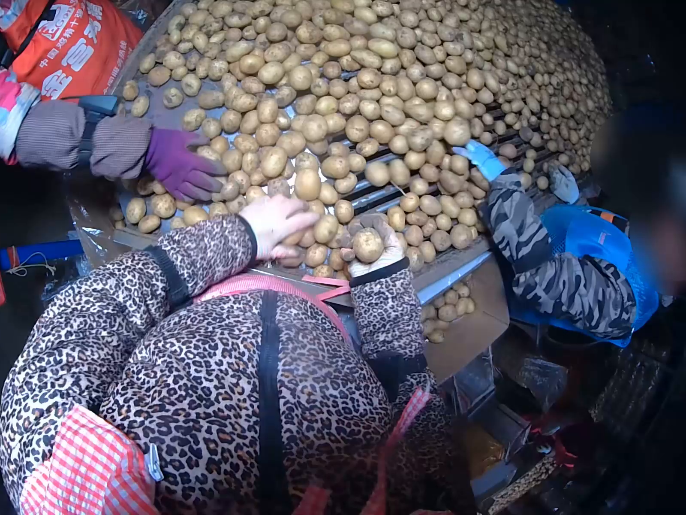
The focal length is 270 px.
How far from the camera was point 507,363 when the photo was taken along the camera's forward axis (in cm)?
158.5

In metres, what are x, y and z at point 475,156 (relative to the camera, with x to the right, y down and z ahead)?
(0.276, -0.204, 0.463)

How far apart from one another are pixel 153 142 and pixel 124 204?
0.207m

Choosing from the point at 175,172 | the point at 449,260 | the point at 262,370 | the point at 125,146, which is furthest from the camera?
the point at 449,260

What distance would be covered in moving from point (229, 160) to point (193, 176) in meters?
0.080

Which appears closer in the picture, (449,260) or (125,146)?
(125,146)

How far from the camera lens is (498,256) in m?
0.537

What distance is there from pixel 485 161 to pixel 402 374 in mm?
431

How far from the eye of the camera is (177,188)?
371 millimetres

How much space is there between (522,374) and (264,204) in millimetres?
1816

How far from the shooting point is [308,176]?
1.405ft

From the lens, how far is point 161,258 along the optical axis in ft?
0.879

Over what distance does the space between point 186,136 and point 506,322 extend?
86.2 cm

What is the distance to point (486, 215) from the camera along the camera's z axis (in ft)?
1.554

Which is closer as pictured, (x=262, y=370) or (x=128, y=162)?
(x=262, y=370)

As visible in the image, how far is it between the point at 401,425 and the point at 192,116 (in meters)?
0.559

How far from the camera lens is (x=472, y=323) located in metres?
0.704

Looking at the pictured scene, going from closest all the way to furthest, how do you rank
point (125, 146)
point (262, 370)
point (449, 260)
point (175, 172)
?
point (262, 370) < point (125, 146) < point (175, 172) < point (449, 260)

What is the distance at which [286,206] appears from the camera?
410 mm

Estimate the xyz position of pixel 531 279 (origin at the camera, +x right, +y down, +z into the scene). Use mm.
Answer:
(350, 38, 393)

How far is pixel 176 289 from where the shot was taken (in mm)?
284

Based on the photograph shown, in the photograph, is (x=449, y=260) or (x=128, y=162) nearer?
(x=128, y=162)

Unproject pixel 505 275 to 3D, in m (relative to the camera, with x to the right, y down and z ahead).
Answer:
(0.395, 0.042, 0.551)
